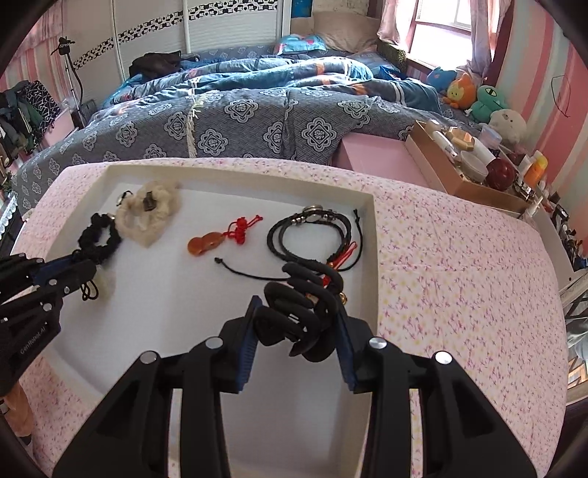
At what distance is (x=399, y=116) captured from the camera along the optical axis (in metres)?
0.478

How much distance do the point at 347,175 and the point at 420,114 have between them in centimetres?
48.4

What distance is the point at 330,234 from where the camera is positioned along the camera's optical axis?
20.8 cm

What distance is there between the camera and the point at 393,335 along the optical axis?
0.521 ft

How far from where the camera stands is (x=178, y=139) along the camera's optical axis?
19.69 inches

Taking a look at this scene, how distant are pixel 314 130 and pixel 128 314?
50.9cm

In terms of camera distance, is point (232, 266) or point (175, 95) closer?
point (232, 266)

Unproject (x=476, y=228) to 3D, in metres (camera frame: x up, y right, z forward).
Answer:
(0.018, 0.246, 0.233)

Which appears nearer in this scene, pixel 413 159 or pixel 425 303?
pixel 425 303

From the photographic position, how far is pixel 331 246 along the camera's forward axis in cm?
20.1

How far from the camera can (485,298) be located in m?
0.177

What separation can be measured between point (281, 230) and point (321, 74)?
1074 mm

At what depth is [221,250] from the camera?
0.191 metres

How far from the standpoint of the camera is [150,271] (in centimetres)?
17.4

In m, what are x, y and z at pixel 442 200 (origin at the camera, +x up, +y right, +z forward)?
(0.055, 0.199, 0.256)

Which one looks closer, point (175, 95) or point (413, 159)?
point (413, 159)

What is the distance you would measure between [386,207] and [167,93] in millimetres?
1299

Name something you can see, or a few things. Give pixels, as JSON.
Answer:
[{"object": "black coiled band", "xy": [301, 313]}]
